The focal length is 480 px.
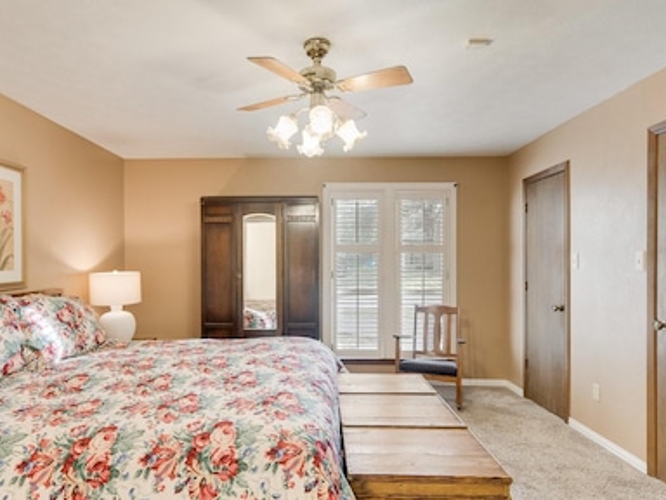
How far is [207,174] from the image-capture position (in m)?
4.93

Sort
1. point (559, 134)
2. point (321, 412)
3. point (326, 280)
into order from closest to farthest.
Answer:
point (321, 412) → point (559, 134) → point (326, 280)

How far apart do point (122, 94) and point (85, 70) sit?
0.41 meters

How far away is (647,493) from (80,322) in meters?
3.44

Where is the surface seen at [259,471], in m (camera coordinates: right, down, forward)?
(-0.24, 0.72, 1.52)

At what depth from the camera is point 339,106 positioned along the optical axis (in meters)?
2.47

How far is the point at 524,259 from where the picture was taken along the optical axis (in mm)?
4689

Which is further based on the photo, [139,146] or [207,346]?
[139,146]

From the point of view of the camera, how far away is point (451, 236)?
5.01 m

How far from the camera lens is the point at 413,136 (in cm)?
422

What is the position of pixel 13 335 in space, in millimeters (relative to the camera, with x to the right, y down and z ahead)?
(-1569, 422, 2234)

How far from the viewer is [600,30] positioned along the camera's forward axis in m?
2.38

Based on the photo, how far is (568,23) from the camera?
230 cm

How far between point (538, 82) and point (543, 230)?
1657mm

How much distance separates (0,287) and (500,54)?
10.6 feet

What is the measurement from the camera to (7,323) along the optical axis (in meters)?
2.24

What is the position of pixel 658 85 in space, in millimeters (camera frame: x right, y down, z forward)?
(1891, -954, 2932)

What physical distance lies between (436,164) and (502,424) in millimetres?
2587

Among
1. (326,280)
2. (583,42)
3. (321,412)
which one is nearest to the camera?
(321,412)

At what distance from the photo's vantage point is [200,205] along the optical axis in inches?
193

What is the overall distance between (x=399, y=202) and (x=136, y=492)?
3.98 metres

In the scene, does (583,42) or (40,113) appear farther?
(40,113)
